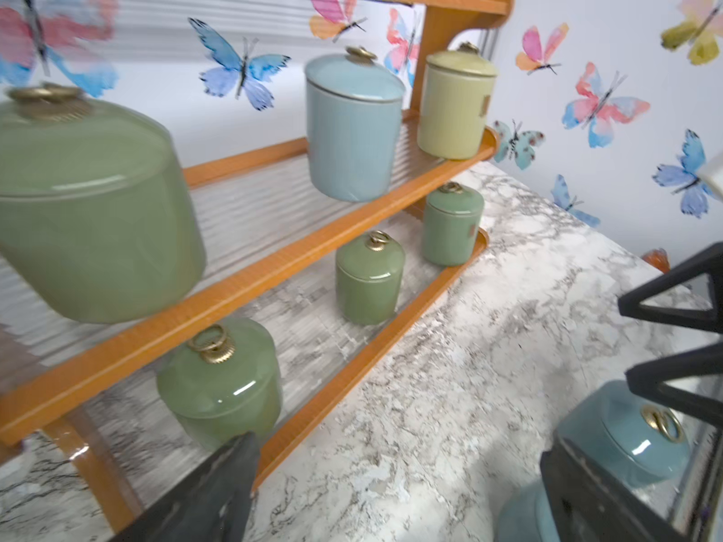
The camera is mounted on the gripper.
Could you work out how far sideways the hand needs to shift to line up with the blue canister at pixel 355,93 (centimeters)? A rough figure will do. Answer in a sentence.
The side-to-side move that centers the gripper on the blue canister at pixel 355,93 is 3 centimeters to the left.
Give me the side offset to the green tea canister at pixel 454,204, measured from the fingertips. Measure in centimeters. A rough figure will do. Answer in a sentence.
Lining my fingers up with the green tea canister at pixel 454,204 takes a sideways move of 7 centimeters to the right.
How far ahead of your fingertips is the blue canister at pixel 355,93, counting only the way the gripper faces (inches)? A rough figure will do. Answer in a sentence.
Along the gripper's pointing direction, the blue canister at pixel 355,93 lies ahead of the fingertips by 7 inches.
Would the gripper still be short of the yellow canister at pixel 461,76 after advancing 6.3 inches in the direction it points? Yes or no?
yes
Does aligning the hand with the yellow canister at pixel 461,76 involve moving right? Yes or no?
yes
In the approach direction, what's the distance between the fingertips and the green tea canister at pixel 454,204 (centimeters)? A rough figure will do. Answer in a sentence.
Counting only the direction the gripper points, the green tea canister at pixel 454,204 is ahead of the jaw tips by 33 centimeters.
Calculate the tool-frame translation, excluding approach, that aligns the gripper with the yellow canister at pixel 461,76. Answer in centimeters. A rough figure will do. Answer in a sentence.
The gripper should go 6 centimeters to the right and 12 centimeters up.
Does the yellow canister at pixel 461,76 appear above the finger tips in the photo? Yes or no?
Yes.
